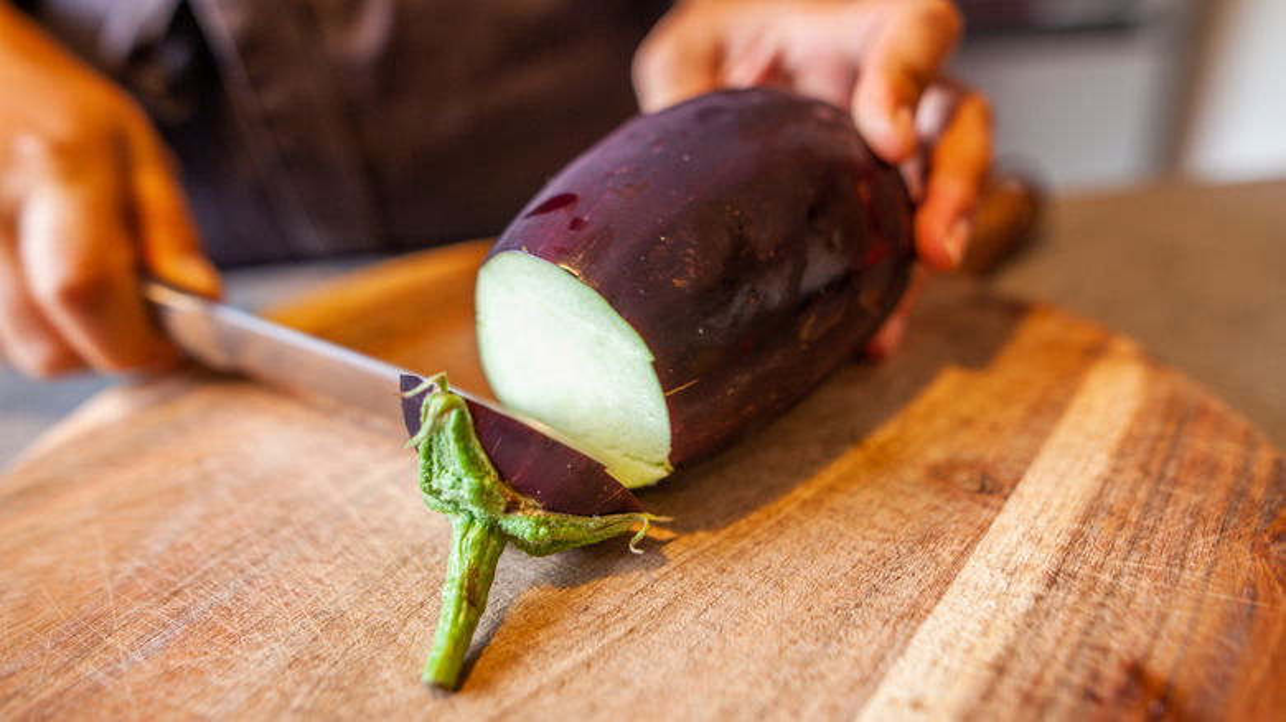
Question: Estimate depth: the green calyx.
Answer: ~256 mm

Question: Estimate depth: point [460, 427].
Answer: ~246 mm

Question: Estimate depth: point [665, 236].
Answer: ~266 mm

Question: Estimate depth: point [856, 468].
Answer: ~303 mm

Question: Estimate depth: point [833, 465].
Answer: ~305 mm

